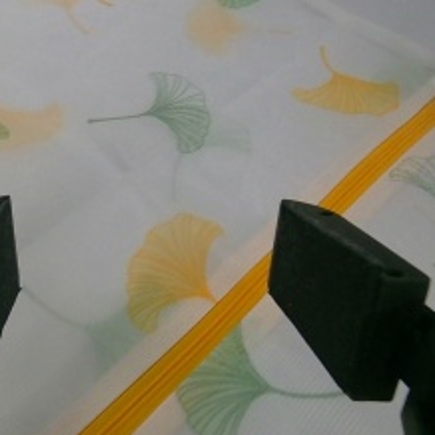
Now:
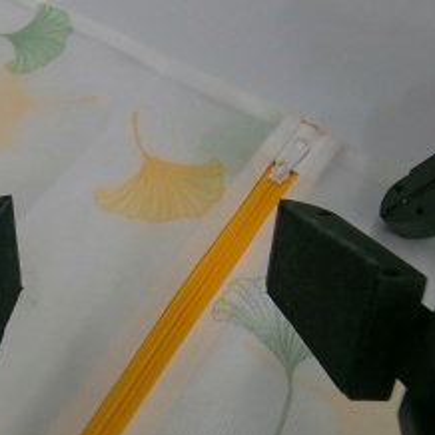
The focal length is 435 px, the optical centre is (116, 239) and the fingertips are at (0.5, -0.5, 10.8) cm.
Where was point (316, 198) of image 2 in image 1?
out of view
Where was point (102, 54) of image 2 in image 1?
[293, 5]
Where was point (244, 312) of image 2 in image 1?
[418, 178]
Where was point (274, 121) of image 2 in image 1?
out of view
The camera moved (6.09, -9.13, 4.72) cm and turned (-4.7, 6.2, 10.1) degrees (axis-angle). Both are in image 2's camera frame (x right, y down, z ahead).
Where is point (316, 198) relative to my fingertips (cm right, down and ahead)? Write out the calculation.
Match in image 1: out of view, so can't triangulate
Depth by eye ≈ 18.1 cm
Right of the camera = (x − centre x) × depth / focal length = (316 − 116) × 18.1 / 435 = 8.3 cm
Down from the camera = (y − centre y) × depth / focal length = (198 − 239) × 18.1 / 435 = -1.7 cm
From the fingertips = (right, down, depth) − fingertips = (8.3, -1.7, 18.1) − (0.5, -0.5, 10.8) = (7.8, -1.2, 7.3) cm
Would closing now pinch that exact spot? no
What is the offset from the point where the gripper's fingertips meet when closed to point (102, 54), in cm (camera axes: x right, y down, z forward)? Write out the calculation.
Match in image 1: (293, 5)
Lens distortion: small
Corrected for the turn = (293, 5) rotated by (4.7, -6.2, -10.1) degrees = (201, -59)
Shift in y = -59 − 54 = -113 px
Pixels from centre = -59 − 239 = -298 px
Depth = (focal length × move down − pixels from centre × move ahead) / shift = (435 × (-9.13) − (-298) × 4.72) / (-113) = (-3971.55 − (-1406.56)) / (-113) = -2564.99 / (-113) = 22.7 cm
Right of the camera = (x − centre x) × depth / focal length = (102 − 116) × 22.7 / 435 = -0.7 cm
Down from the camera = (y − centre y) × depth / focal length = (54 − 239) × 22.7 / 435 = -9.7 cm
From the fingertips = (right, down, depth) − fingertips = (-0.7, -9.7, 22.7) − (0.5, -0.5, 10.8) = (-1.2, -9.2, 11.9) cm
Would closing now pinch that exact spot? no
